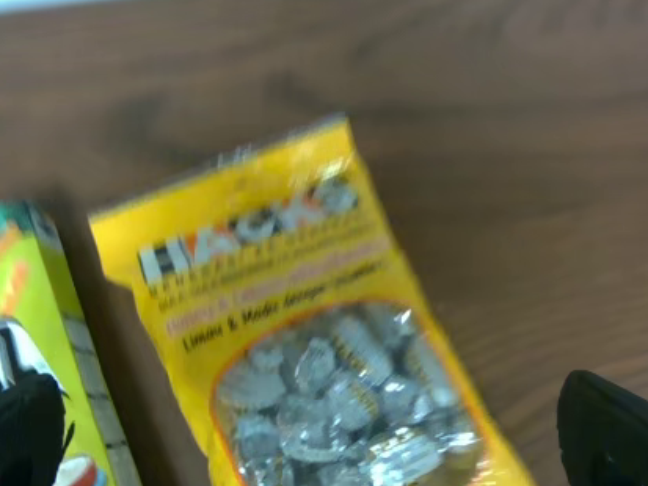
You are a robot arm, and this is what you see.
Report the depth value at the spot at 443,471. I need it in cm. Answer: The z-distance from the camera to the spot at 443,471 is 18.1 cm.
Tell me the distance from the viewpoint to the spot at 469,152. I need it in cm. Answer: The distance between the lens and the spot at 469,152 is 23.8 cm.
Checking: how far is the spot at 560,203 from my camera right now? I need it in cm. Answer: From the lens, the spot at 560,203 is about 23.5 cm away.
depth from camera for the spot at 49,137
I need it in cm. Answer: The range from the camera to the spot at 49,137 is 21.9 cm.
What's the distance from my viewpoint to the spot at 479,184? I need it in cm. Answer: In this image, the depth of the spot at 479,184 is roughly 23.4 cm.
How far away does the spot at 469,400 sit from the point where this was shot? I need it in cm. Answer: The estimated depth of the spot at 469,400 from the camera is 19.3 cm.
